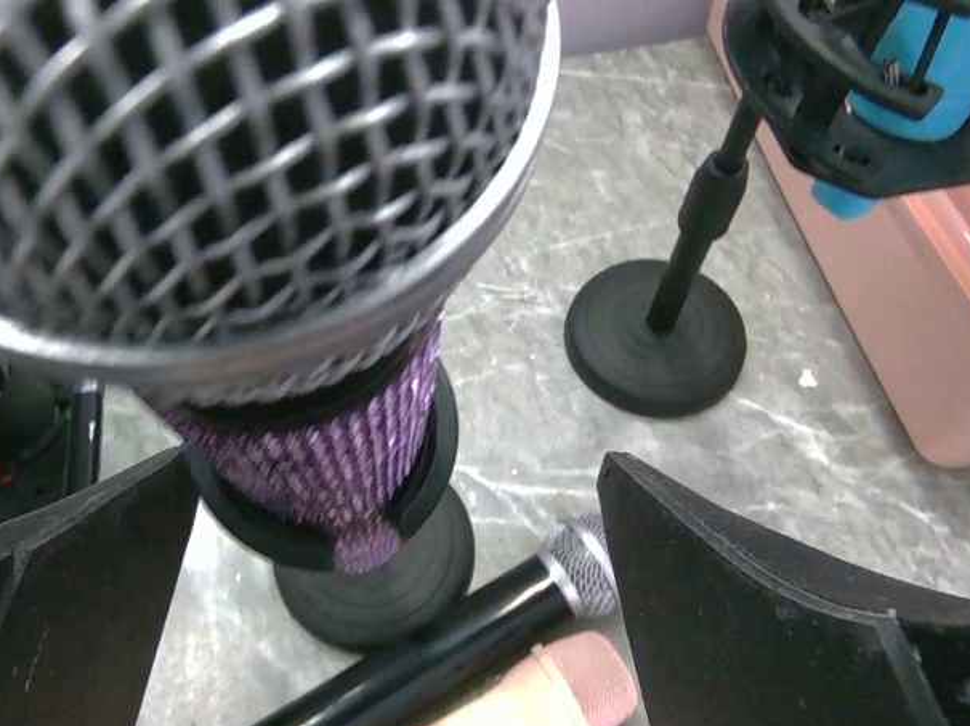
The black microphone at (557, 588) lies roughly 21.4 cm from the fingertips.
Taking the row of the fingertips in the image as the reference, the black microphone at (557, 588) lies below it.
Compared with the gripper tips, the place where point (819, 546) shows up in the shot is lower.
